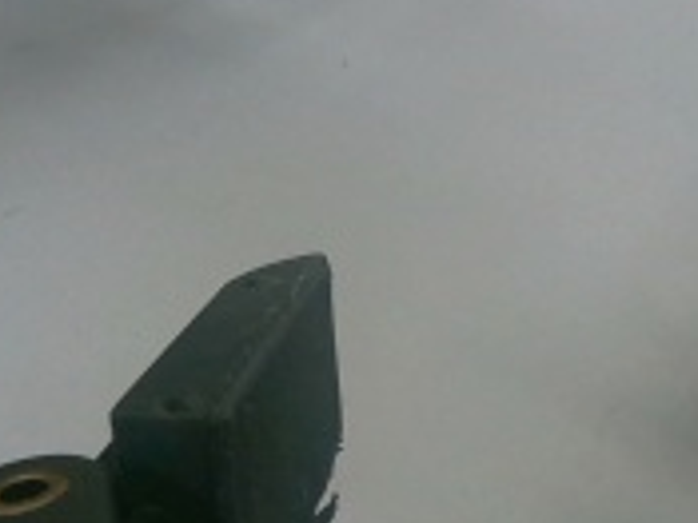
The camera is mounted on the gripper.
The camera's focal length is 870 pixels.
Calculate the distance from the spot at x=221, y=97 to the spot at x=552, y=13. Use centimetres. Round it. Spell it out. Twelve centimetres
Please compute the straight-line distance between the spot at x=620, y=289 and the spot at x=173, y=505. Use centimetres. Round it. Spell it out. Sixteen centimetres
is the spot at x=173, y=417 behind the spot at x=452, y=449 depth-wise No
